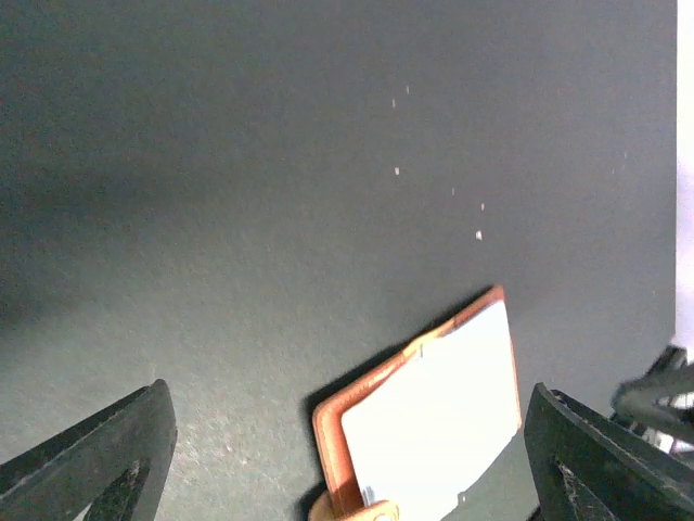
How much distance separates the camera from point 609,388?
428mm

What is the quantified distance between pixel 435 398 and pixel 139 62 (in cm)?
19.6

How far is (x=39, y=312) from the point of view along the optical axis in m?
0.116

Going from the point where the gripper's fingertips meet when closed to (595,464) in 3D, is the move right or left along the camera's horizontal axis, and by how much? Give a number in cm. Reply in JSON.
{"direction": "right", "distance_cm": 4.0}

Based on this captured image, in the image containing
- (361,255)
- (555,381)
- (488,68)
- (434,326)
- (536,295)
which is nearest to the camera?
(361,255)

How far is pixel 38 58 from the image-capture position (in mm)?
113

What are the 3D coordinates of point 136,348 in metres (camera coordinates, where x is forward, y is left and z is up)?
(0.133, 0.067, -0.027)

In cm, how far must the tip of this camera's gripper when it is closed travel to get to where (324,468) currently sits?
10.0

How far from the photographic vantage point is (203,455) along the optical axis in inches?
5.86

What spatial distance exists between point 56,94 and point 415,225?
0.156m

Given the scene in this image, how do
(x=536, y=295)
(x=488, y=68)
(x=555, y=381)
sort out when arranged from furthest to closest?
(x=555, y=381), (x=536, y=295), (x=488, y=68)

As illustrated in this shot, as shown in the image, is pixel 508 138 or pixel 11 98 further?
pixel 508 138

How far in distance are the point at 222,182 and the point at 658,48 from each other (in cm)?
57.4

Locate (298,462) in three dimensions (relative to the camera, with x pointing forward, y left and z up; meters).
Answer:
(0.176, 0.021, -0.083)

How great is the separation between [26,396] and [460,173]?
0.216m

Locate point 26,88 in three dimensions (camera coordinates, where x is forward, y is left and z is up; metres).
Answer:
(0.112, 0.086, 0.047)

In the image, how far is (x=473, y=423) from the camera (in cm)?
24.9

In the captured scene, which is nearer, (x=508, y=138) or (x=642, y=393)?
(x=642, y=393)

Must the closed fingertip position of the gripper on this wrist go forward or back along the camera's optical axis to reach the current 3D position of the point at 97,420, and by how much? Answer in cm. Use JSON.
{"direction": "back", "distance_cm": 2.3}

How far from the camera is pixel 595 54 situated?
0.366 meters

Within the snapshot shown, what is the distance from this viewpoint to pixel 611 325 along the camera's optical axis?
0.422m

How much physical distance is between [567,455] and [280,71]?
0.153 m

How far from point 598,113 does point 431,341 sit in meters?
0.293

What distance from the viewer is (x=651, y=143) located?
0.487 metres

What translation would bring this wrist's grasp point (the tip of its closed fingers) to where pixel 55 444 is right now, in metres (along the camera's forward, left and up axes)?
(-0.031, 0.046, 0.005)

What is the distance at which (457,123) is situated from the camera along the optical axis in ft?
0.780
